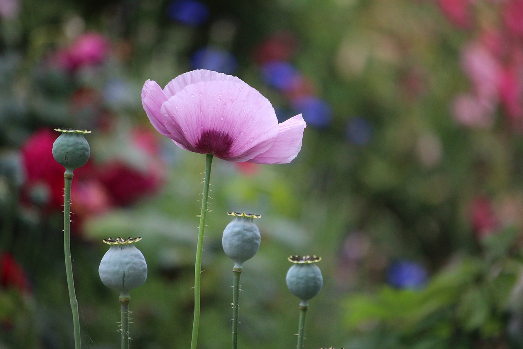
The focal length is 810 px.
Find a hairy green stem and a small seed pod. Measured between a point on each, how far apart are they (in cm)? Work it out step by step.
Hairy green stem: pixel (68, 255), depth: about 49.6 cm
Small seed pod: pixel (123, 265), depth: about 48.7 cm
Difference in the image plane: about 3.5 cm
Depth difference = 49.6 - 48.7 = 0.9 cm
Distance = sqrt(difference in the image plane^2 + depth difference^2) = sqrt(3.5^2 + 0.9^2) = 3.6 cm
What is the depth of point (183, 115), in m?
0.53
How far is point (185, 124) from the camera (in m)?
0.54
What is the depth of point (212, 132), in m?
0.55
